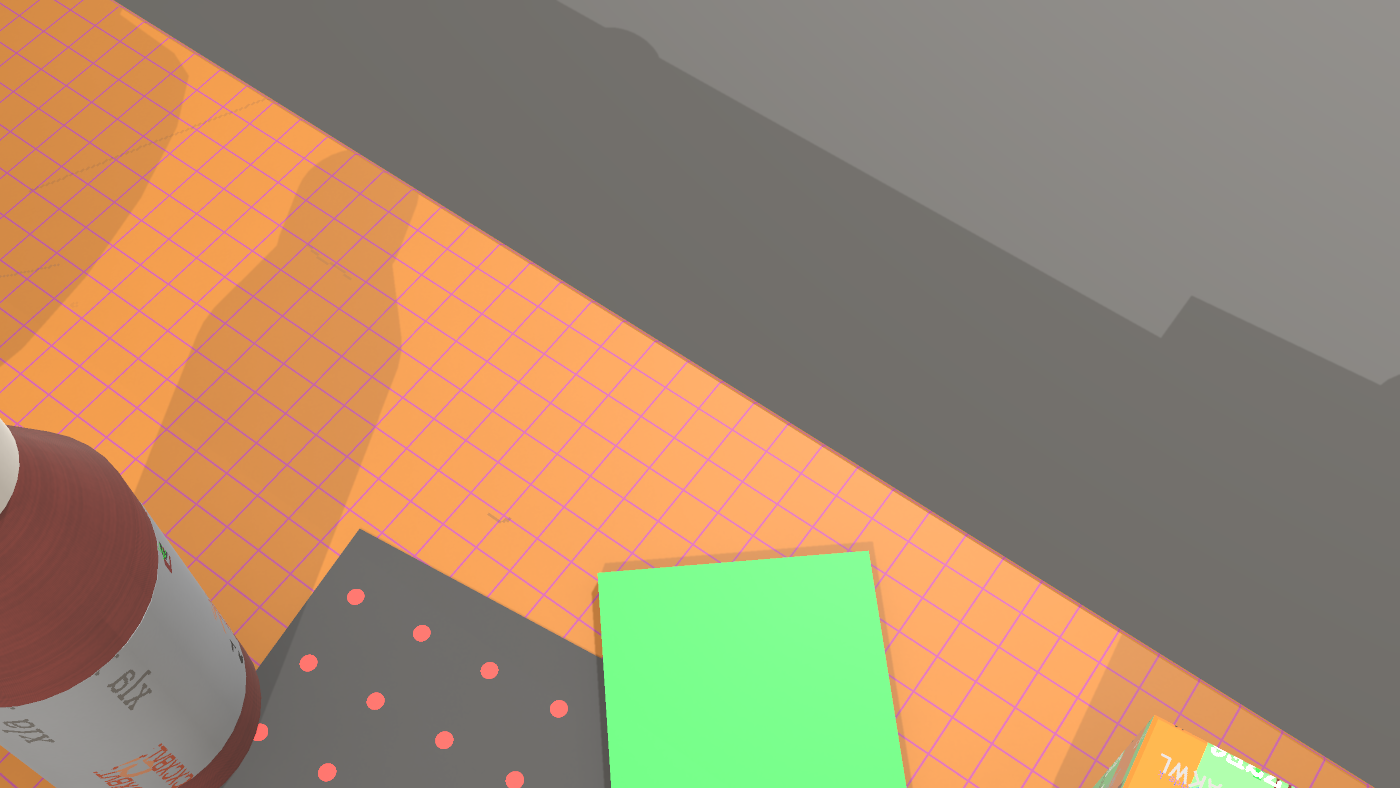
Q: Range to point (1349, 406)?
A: 0.678 m
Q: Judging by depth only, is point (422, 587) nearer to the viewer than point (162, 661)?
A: no
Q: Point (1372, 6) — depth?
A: 0.523 m
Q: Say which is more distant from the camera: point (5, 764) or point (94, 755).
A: point (5, 764)
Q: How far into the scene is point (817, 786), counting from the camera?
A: 0.354 m
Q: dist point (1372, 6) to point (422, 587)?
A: 0.377 m
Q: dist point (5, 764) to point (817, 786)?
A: 0.191 m
